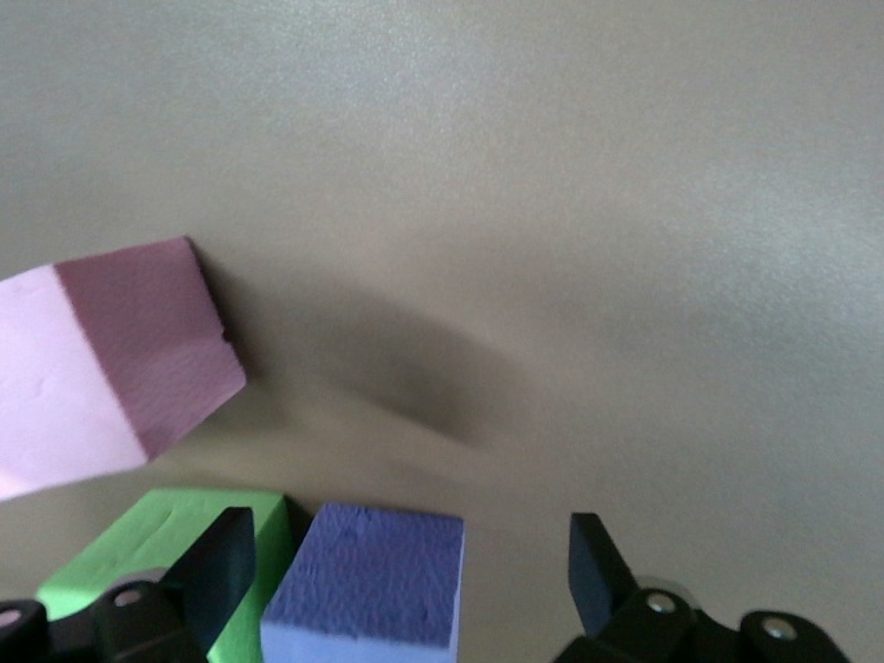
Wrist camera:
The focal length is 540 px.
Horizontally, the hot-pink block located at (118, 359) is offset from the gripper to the left.
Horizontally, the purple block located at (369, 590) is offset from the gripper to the left.
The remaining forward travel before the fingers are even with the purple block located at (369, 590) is 0.01 m.
